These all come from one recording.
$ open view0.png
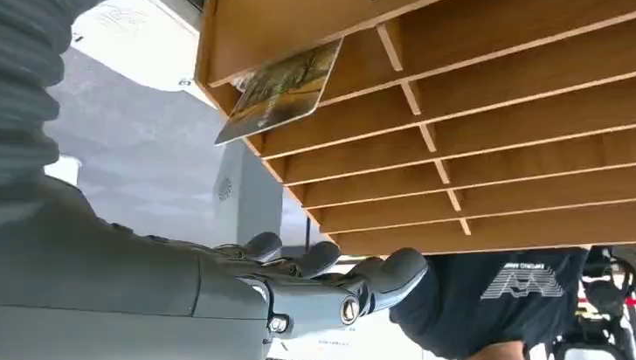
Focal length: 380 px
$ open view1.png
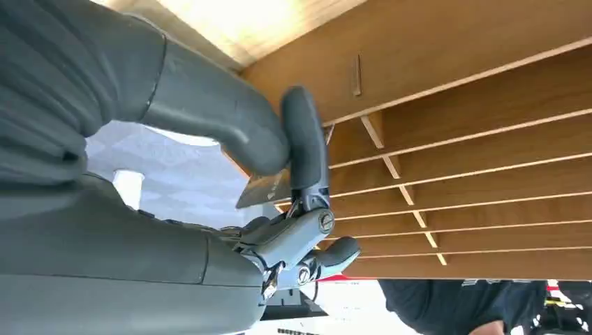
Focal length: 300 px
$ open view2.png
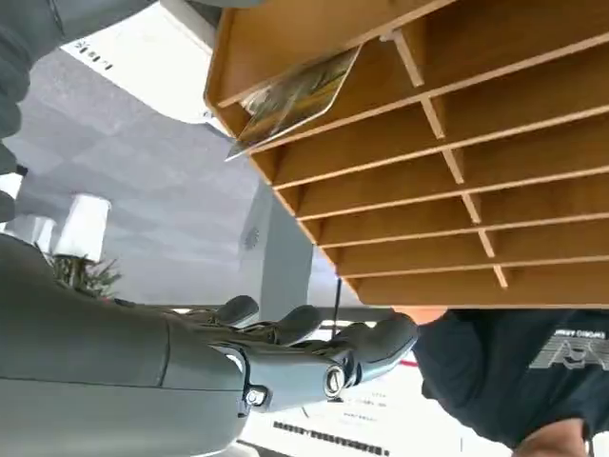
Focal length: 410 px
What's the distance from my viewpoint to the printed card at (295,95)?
16 cm.
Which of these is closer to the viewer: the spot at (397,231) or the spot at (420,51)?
The spot at (420,51).
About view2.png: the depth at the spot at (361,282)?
28 cm.
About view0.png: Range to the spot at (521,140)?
17 cm.
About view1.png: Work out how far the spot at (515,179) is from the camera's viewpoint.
16 cm.
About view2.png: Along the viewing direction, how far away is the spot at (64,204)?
306 cm.
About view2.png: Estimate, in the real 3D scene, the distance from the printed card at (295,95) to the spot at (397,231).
10 cm.
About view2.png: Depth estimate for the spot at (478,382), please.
75 cm.
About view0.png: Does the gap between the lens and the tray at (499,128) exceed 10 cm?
Yes.
